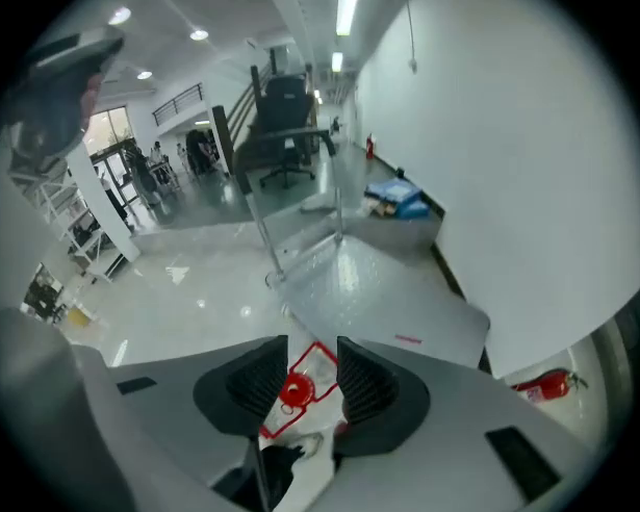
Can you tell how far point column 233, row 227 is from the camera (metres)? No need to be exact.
approximately 1.19m

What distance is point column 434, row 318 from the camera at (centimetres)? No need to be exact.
approximately 61cm

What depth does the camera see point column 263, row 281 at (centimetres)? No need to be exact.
approximately 107cm

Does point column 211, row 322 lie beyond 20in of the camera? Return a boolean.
true

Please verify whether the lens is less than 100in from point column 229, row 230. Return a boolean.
true

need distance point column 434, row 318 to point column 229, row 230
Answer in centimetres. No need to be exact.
approximately 151cm

